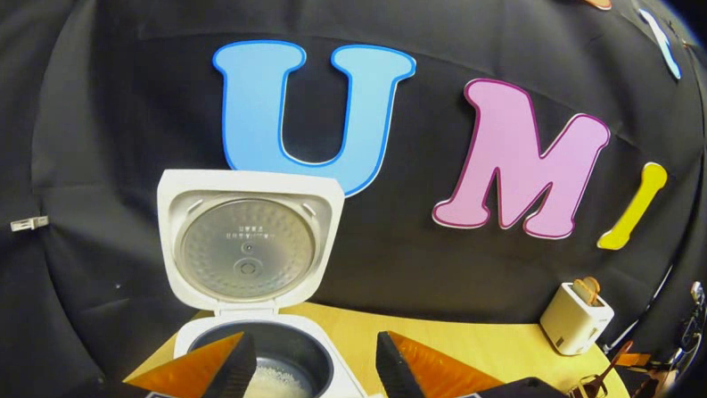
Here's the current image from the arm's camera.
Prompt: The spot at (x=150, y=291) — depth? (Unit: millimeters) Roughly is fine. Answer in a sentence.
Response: Relative to the camera, the spot at (x=150, y=291) sits at a depth of 586 mm.

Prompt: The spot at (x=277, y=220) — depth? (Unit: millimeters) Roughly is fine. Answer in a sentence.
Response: Relative to the camera, the spot at (x=277, y=220) sits at a depth of 344 mm.

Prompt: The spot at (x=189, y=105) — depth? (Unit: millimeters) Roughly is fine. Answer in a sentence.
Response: Relative to the camera, the spot at (x=189, y=105) sits at a depth of 414 mm.

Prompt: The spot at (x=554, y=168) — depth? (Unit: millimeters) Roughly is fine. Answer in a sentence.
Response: Relative to the camera, the spot at (x=554, y=168) sits at a depth of 420 mm.

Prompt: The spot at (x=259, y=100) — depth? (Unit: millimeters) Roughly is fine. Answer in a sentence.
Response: Relative to the camera, the spot at (x=259, y=100) sits at a depth of 406 mm.

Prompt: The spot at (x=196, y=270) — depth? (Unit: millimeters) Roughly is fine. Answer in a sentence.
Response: Relative to the camera, the spot at (x=196, y=270) sits at a depth of 324 mm.

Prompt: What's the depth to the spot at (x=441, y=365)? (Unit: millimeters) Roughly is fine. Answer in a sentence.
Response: The camera depth at the spot at (x=441, y=365) is 102 mm.

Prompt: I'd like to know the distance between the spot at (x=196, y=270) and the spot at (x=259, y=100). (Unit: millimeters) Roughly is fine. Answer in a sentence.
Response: The Euclidean distance from the spot at (x=196, y=270) to the spot at (x=259, y=100) measures 302 mm.

